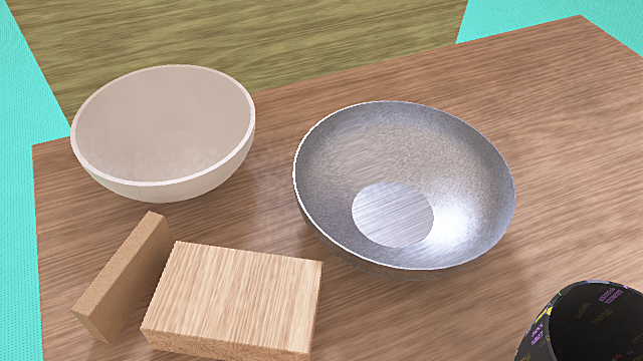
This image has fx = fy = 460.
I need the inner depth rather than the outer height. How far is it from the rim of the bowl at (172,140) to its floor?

62 millimeters.

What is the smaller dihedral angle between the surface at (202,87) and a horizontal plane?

71°.

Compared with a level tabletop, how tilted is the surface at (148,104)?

57°.

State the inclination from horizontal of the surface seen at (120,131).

51°.

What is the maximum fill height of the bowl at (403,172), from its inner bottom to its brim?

63 millimeters.

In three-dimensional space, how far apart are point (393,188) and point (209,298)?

228 millimeters.

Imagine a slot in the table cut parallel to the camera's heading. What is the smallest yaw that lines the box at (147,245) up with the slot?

18°.

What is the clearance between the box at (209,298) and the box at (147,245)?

16 millimeters.

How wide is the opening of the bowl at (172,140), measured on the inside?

166 millimeters.

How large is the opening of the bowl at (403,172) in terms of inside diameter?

201 millimeters.

